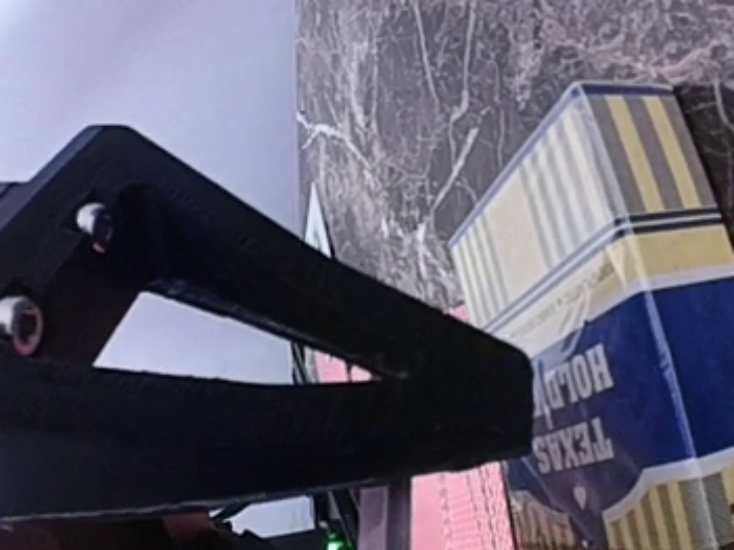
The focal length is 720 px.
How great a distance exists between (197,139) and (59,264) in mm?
401

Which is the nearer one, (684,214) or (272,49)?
(684,214)

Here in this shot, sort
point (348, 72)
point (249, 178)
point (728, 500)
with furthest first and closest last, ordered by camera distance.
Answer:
point (249, 178), point (348, 72), point (728, 500)

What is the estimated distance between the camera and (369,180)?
0.972 ft

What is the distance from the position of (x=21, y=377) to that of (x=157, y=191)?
1.58 inches

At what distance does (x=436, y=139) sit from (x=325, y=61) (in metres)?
0.151

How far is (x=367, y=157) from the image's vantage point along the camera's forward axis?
0.972ft

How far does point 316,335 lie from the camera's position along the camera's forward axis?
0.099 m

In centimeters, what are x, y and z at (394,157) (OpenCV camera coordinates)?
(1.0, -4.3, 26.1)

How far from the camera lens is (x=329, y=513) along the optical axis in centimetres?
43.3

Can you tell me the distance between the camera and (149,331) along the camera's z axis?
54.9cm

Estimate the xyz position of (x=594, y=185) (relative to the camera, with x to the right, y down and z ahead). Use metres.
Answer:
(0.034, -0.013, 0.102)

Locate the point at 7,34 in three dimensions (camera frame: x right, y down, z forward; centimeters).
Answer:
(-23.4, -15.7, 40.9)

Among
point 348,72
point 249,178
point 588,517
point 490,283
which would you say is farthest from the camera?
point 249,178

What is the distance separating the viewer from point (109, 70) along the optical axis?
1.436ft

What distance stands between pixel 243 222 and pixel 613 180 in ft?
0.179

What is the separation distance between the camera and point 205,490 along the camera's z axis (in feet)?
0.254

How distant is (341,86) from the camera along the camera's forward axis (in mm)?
325

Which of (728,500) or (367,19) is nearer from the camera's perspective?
(728,500)

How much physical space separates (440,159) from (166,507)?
0.160 meters

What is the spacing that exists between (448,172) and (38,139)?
0.349 metres

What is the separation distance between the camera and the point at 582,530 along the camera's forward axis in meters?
0.116

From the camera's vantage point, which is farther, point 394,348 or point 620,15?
point 620,15
